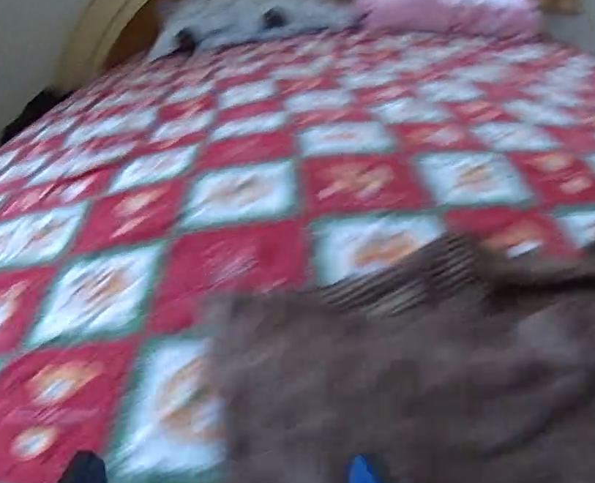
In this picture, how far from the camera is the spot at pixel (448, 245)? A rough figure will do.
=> 227 millimetres
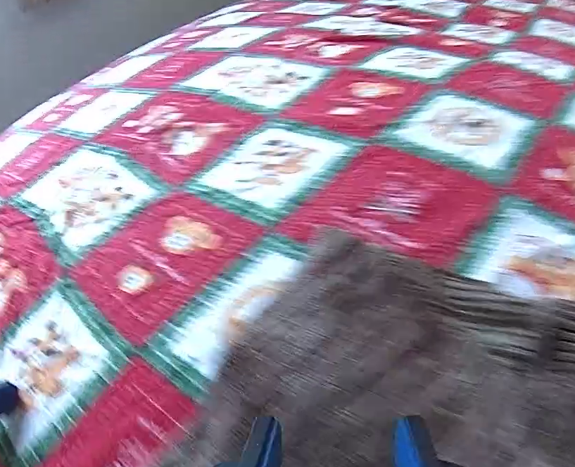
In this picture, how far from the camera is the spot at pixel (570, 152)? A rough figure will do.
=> 247 millimetres
